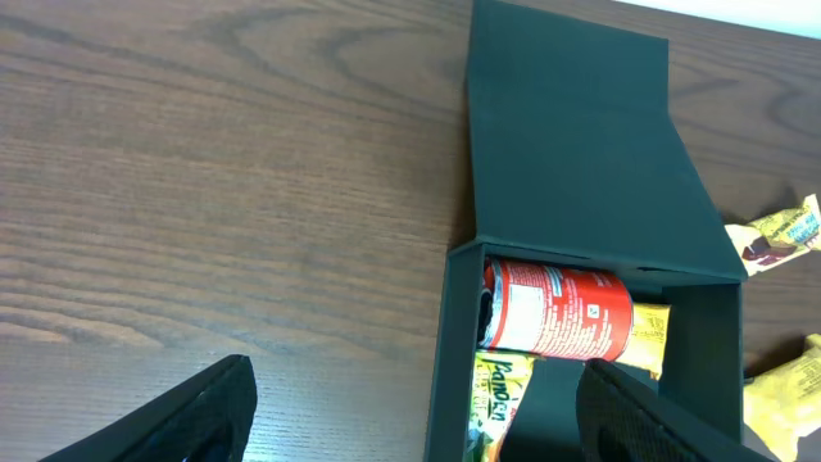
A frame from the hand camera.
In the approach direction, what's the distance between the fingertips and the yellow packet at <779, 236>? Roughly 26.4cm
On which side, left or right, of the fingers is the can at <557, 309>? Right
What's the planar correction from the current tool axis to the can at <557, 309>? Right by 9.6cm / down by 9.5cm
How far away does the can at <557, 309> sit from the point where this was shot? Roughly 27.5cm
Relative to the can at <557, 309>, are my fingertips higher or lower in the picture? Lower
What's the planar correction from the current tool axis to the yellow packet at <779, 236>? Right by 33.2cm / down by 9.7cm
